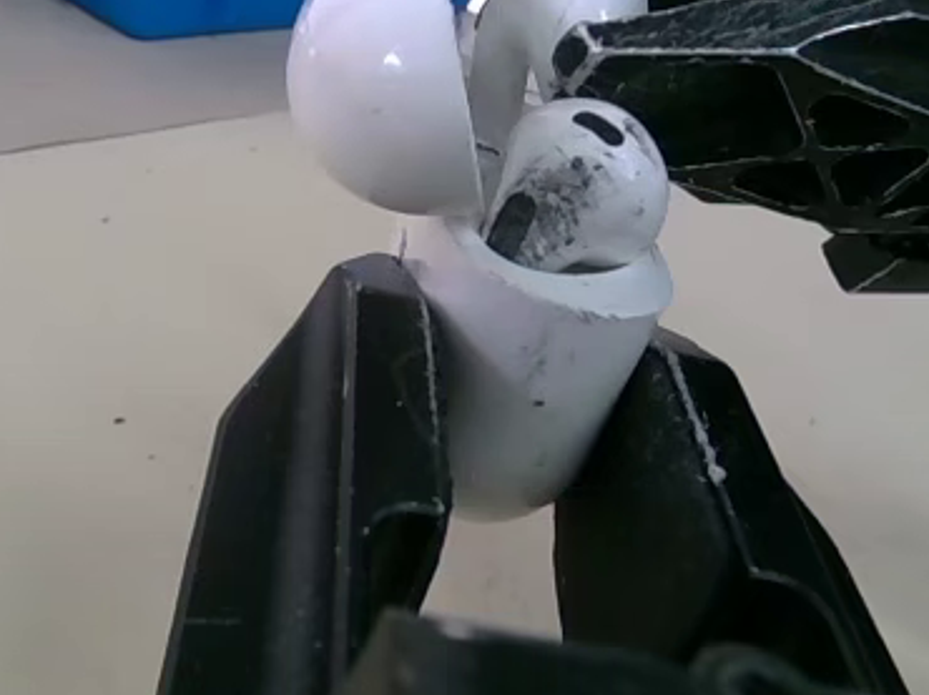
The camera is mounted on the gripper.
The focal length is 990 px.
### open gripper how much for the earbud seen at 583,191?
1.2 centimeters

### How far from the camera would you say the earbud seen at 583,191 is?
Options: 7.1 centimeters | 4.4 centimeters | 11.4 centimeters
7.1 centimeters

